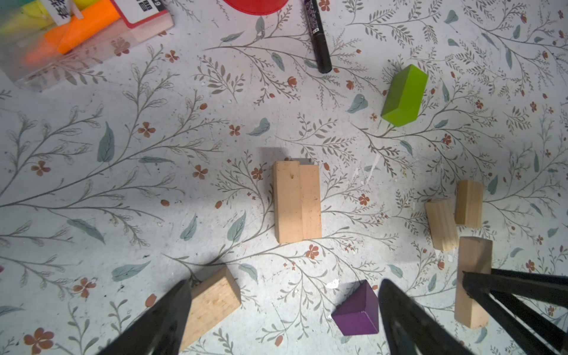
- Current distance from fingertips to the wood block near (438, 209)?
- approximately 26.2 centimetres
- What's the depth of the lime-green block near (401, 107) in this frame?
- approximately 24.0 centimetres
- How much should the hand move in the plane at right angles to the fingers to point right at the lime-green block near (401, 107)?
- 14.3 centimetres right; 5.0 centimetres up
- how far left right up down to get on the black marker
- 3.7 centimetres right; 14.4 centimetres up
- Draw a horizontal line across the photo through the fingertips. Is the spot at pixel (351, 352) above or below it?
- below
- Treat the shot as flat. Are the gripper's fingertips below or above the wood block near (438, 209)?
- below
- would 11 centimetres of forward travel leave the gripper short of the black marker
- yes
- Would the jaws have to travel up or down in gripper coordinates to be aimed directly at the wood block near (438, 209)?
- down
